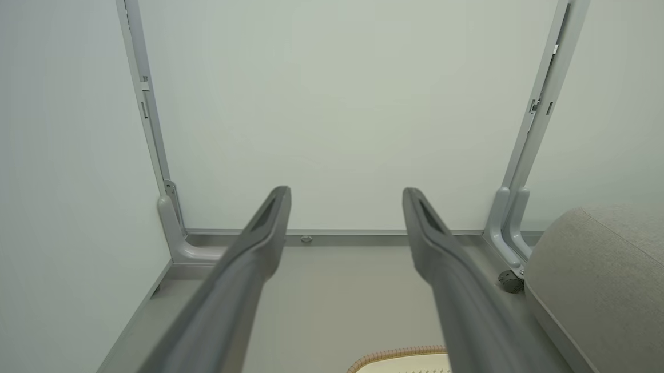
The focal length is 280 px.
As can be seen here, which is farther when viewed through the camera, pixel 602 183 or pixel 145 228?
pixel 602 183

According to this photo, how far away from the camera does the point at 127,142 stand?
51.6cm

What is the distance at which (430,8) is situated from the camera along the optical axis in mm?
601

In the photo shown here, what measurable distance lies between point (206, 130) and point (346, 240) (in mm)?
542

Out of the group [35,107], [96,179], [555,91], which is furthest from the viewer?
[555,91]

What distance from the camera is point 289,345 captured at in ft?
1.975

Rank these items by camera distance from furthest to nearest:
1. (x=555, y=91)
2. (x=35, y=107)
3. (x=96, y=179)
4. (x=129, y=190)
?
(x=555, y=91)
(x=129, y=190)
(x=96, y=179)
(x=35, y=107)

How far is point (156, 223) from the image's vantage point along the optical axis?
0.627 metres

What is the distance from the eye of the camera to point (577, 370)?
19.58 inches

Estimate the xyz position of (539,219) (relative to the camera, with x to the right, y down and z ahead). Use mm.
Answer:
(669, 106, 871)

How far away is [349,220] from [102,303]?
1.932 feet

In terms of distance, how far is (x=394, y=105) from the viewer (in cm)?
69.4

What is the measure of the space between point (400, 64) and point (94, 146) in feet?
2.058

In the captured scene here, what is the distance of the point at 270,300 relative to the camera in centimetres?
70.2

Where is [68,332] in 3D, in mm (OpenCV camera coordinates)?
(-391, 218, 400)

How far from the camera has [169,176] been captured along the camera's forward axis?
2.429 ft

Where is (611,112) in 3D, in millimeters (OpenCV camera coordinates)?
(773, -206, 718)

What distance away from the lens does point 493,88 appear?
68.7 centimetres

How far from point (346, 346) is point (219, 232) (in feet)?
1.571

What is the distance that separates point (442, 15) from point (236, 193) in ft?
2.229

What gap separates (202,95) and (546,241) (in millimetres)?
851

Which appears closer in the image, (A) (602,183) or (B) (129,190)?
(B) (129,190)

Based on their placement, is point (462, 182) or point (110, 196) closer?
point (110, 196)
